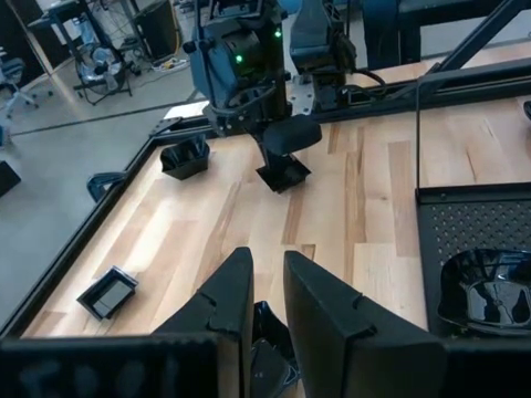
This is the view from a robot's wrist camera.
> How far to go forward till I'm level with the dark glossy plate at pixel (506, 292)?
16.8 centimeters
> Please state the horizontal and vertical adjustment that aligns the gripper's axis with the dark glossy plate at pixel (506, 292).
Right by 22.3 centimeters, then down by 12.4 centimeters
